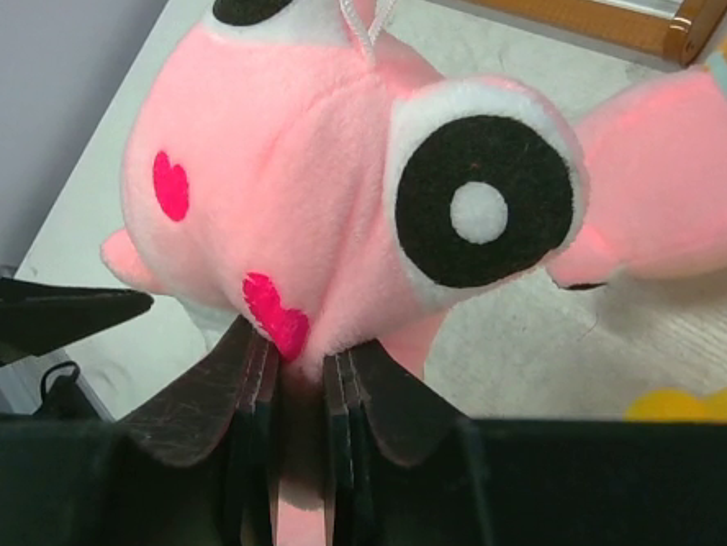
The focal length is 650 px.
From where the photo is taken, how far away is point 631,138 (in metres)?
0.31

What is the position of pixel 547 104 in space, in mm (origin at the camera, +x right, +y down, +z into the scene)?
(29, -27, 104)

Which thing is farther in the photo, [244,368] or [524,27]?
[524,27]

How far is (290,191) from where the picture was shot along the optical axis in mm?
110

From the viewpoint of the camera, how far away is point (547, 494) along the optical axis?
3.3 centimetres

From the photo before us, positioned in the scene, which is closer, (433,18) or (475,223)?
(475,223)

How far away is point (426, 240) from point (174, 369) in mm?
477

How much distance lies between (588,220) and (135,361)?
0.41 metres

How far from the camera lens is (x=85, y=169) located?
0.67m

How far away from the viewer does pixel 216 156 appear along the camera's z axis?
0.383ft

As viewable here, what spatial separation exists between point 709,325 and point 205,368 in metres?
0.33

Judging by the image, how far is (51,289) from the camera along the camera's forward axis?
9.76 inches

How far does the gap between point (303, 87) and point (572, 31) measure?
1.186 ft

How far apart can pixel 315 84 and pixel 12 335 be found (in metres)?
0.20

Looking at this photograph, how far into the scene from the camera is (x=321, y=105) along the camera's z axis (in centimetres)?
11.0

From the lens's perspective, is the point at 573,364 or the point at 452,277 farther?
the point at 573,364

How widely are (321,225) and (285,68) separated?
30mm

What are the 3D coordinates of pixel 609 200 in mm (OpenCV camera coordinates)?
(116, -35, 313)

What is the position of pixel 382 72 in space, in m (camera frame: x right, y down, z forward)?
(0.003, -0.036, 0.115)

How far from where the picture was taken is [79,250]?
646 millimetres

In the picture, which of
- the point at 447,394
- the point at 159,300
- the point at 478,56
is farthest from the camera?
the point at 159,300

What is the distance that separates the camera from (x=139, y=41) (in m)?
0.68

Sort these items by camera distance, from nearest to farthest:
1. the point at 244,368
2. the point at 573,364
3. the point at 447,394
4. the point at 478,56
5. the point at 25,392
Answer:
the point at 244,368, the point at 573,364, the point at 447,394, the point at 478,56, the point at 25,392
